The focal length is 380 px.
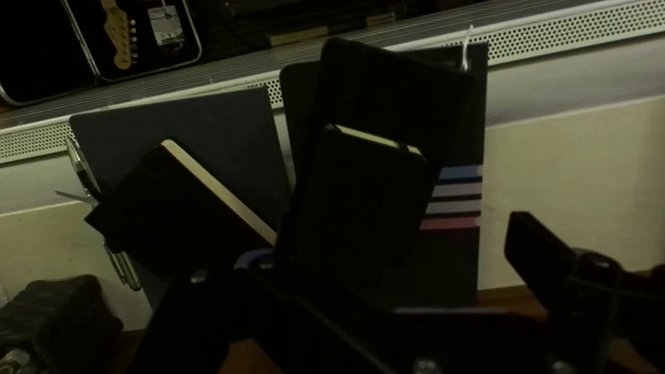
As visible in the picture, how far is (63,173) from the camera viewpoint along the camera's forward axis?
30.0cm

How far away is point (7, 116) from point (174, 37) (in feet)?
1.599

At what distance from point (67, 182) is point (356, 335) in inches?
12.31

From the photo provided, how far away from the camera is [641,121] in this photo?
255 mm

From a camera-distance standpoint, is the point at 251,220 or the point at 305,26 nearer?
the point at 251,220

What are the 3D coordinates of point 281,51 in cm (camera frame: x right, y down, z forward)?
(-16.2, -41.4, 115.7)

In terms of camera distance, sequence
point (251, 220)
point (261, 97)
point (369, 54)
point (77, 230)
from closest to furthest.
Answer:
point (369, 54)
point (261, 97)
point (251, 220)
point (77, 230)

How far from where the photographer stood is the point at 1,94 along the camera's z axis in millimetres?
899

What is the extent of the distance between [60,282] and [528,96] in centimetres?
42.0

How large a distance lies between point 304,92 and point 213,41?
1091 millimetres

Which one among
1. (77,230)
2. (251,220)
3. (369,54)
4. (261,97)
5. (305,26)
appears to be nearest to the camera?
(369,54)

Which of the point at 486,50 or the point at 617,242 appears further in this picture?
the point at 617,242

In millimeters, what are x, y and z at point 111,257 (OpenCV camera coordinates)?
(-185, 58, 316)

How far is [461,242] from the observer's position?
0.288 meters

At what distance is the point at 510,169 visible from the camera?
27.3cm

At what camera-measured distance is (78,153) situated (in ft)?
0.917

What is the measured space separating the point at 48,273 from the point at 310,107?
0.283 meters

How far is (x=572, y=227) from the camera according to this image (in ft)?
0.949

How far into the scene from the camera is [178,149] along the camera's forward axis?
263mm

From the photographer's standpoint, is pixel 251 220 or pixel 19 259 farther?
pixel 19 259

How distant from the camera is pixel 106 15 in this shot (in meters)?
1.151

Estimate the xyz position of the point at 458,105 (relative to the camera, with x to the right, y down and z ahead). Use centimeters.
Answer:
(7.6, -5.0, 23.3)

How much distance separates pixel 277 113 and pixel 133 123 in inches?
3.92
